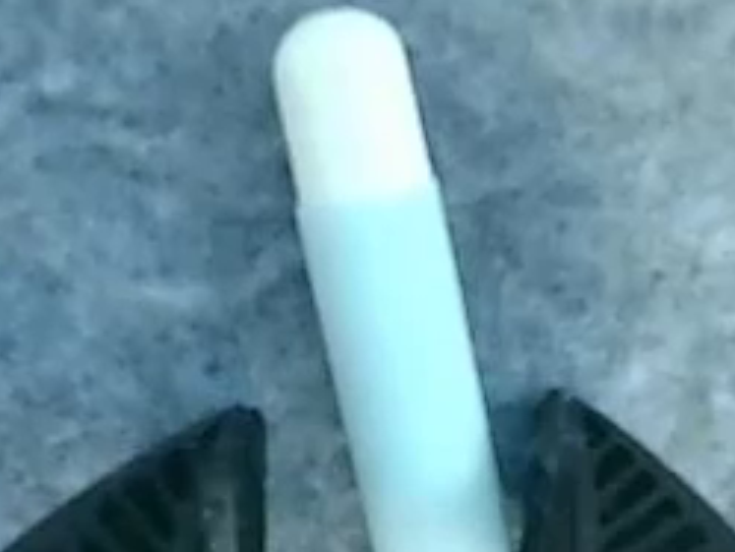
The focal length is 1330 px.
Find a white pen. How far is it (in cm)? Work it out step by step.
Pixel: (376, 249)
Opposite edges: (349, 446), (484, 416)
Size in pixels = √((484 - 349)² + (446 - 416)²) = 138 px
True size ≈ 1.3 cm
Distance from the camera = focal length · true size / size in pixels = 1330 · 1.3 / 138 = 12.5 cm
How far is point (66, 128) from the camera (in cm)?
12.0
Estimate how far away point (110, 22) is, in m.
0.12
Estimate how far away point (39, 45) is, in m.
0.12
